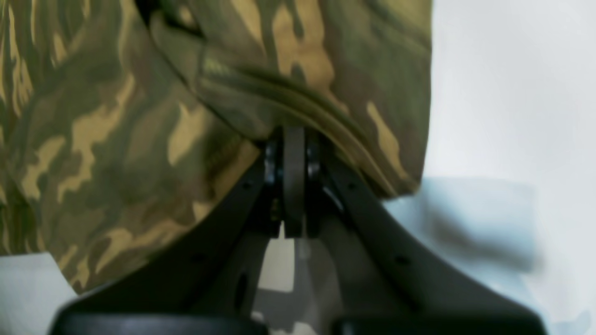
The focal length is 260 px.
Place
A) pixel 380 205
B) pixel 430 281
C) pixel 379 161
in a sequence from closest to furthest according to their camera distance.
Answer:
pixel 430 281
pixel 380 205
pixel 379 161

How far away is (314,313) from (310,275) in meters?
0.02

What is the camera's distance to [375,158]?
10.3cm

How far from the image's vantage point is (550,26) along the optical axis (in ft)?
0.28

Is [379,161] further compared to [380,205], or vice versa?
[379,161]

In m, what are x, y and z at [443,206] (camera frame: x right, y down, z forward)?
(0.058, 0.015, 0.101)

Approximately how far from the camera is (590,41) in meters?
0.08

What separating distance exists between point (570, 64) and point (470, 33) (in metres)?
0.03

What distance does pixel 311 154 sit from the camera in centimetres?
9.6

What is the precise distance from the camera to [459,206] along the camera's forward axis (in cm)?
9.9

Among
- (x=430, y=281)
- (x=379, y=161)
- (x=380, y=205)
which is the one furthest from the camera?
(x=379, y=161)

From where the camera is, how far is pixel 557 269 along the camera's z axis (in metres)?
0.09

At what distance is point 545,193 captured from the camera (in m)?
0.09

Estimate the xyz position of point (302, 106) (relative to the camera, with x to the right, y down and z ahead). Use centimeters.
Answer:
(0.2, -2.7, 11.2)

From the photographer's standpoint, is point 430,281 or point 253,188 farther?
point 253,188

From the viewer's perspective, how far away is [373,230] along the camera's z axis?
6.6 cm

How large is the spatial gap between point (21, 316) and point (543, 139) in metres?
0.40

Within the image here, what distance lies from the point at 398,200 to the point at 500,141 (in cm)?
4.2

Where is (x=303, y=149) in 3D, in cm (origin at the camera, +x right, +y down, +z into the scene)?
(0.2, -0.7, 9.6)

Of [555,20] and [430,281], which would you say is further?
[555,20]

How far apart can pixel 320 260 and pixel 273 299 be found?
0.04m

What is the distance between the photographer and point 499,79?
0.303 ft

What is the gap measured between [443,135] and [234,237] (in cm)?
8.7
